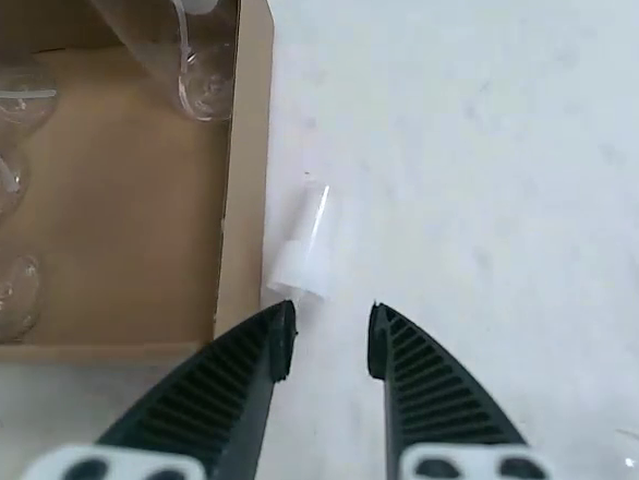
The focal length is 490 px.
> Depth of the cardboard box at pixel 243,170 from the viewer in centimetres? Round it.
about 18 centimeters
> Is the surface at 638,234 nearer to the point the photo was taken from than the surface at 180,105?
yes
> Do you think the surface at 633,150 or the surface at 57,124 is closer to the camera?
the surface at 633,150
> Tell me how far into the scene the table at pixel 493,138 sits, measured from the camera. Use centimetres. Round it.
about 20 centimeters
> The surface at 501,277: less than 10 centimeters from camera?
no
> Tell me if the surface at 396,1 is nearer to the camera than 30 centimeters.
yes
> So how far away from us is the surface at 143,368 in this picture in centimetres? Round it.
about 20 centimeters
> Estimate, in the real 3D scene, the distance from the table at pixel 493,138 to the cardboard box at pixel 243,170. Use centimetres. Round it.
about 10 centimeters
